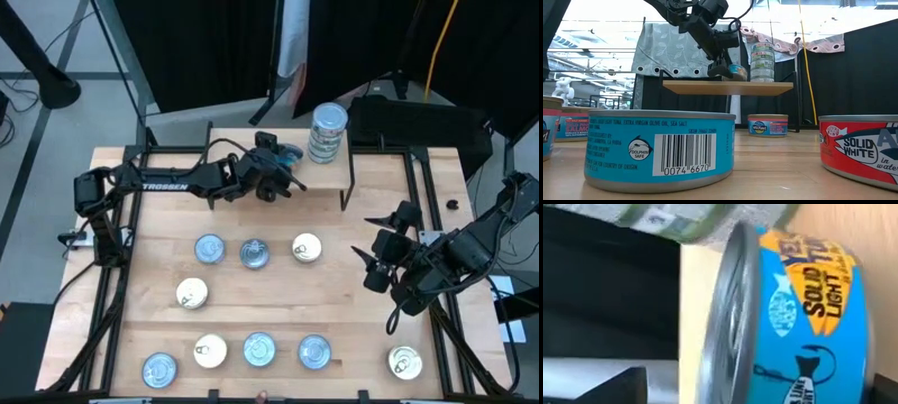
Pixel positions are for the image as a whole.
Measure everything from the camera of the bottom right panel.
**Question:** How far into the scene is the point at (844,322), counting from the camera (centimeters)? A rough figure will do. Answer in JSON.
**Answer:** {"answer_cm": 9}

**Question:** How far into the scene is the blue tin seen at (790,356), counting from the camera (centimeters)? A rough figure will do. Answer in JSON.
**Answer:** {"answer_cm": 9}

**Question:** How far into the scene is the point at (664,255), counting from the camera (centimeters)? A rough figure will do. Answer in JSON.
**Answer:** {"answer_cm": 134}

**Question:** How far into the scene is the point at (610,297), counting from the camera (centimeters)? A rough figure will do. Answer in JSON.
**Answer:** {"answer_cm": 110}

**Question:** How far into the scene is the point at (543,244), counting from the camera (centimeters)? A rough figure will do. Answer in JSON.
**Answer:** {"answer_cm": 109}

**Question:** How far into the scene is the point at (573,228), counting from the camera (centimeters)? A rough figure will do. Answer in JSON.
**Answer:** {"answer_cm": 120}

